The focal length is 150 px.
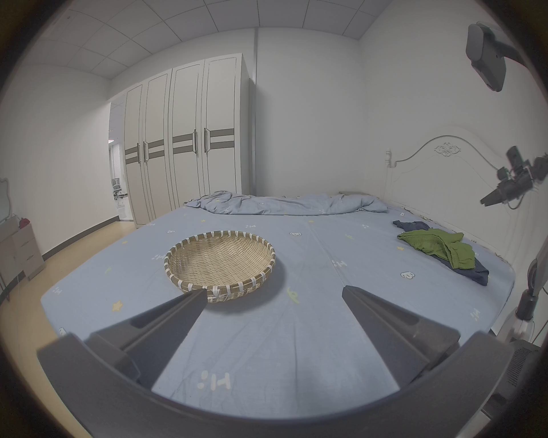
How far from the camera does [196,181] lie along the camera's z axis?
1383 millimetres

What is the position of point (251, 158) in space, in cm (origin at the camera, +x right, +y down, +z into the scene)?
(-29.0, -75.8, 176.9)

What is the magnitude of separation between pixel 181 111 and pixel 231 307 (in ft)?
5.735

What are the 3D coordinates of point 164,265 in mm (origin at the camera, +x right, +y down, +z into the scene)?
(-246, 105, 277)

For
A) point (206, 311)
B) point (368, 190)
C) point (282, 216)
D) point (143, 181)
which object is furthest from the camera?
point (368, 190)

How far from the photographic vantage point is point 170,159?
129.3 cm

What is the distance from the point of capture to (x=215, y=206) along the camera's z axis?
0.970 m

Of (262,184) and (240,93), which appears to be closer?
(240,93)

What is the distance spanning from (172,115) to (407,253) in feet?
6.874

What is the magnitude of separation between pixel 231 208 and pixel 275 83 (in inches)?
68.32

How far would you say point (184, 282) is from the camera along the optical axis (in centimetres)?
24.5

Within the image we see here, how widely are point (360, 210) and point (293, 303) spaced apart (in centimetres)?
97.1

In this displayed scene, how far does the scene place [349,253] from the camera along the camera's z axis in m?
0.484

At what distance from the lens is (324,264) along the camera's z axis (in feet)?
1.424

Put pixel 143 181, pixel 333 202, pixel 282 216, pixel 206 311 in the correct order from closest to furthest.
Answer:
1. pixel 206 311
2. pixel 282 216
3. pixel 333 202
4. pixel 143 181

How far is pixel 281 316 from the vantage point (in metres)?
0.266

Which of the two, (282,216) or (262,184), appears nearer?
(282,216)

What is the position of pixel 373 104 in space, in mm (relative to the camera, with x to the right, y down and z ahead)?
(1244, -1428, 1339)

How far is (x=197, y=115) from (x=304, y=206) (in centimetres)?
133.7

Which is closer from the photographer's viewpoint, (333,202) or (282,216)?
(282,216)

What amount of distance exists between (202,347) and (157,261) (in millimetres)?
365

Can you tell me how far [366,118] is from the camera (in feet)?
5.144

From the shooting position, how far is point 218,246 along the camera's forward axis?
1.550 feet
